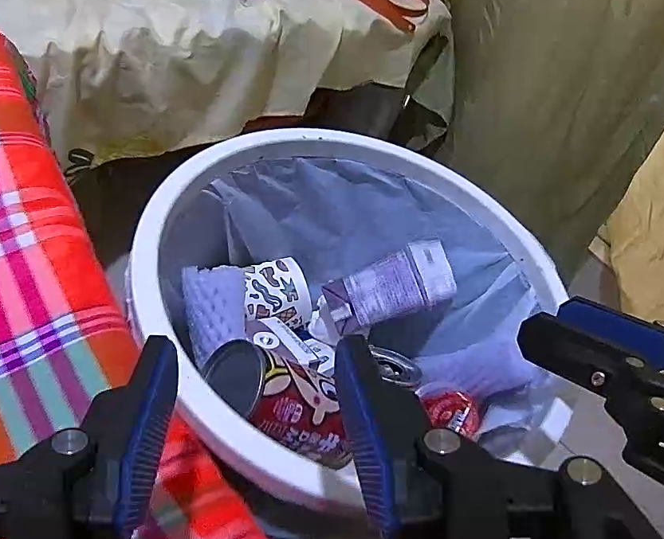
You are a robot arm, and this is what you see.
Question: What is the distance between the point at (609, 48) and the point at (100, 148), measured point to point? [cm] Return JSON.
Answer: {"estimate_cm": 86.2}

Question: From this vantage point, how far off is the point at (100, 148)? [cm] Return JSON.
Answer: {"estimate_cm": 58.3}

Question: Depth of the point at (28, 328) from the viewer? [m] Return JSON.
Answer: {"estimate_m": 0.164}

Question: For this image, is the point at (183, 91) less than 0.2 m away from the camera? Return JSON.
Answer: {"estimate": false}

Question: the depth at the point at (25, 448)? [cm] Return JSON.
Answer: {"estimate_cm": 13.6}

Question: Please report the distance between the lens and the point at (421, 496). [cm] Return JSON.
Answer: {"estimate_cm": 7.3}

